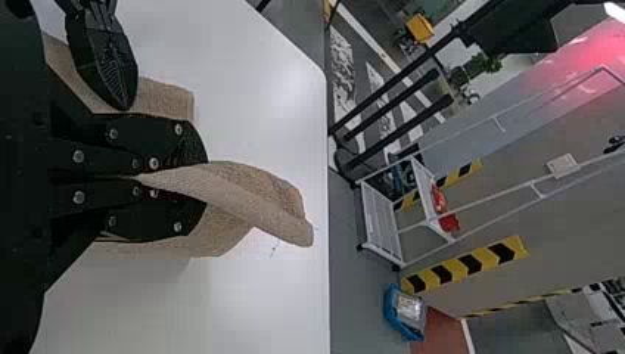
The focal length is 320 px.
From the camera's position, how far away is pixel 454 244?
6.515 ft

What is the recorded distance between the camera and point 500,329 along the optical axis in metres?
3.18

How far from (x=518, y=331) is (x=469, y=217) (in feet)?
8.06

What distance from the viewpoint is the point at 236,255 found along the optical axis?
0.37 meters

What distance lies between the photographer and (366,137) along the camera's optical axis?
118.88 inches

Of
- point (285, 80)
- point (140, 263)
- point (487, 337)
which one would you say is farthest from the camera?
point (487, 337)

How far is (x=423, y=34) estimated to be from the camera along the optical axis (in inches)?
287.26

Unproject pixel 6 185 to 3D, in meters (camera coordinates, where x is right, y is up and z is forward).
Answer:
(-0.098, -0.003, 0.100)

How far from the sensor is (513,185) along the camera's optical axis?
1930 mm

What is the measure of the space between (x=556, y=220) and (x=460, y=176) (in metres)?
0.66

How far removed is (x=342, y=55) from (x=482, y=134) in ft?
6.82

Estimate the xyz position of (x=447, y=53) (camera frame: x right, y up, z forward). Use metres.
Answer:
(3.456, 3.237, 8.460)

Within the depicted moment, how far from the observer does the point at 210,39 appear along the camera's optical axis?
55.6 centimetres

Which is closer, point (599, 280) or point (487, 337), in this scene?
point (599, 280)

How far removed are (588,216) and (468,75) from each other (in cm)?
827.3

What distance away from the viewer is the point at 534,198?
1.80 m

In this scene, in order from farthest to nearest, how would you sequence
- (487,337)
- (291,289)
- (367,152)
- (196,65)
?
(487,337) > (367,152) > (196,65) > (291,289)

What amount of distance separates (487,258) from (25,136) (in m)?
2.11

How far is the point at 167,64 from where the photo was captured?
0.45 metres

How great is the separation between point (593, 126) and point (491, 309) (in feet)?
4.59

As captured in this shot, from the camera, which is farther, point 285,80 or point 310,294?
point 285,80

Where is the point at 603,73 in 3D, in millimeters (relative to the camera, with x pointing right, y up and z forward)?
(1668, 598, 1851)

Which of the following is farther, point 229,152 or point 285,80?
point 285,80
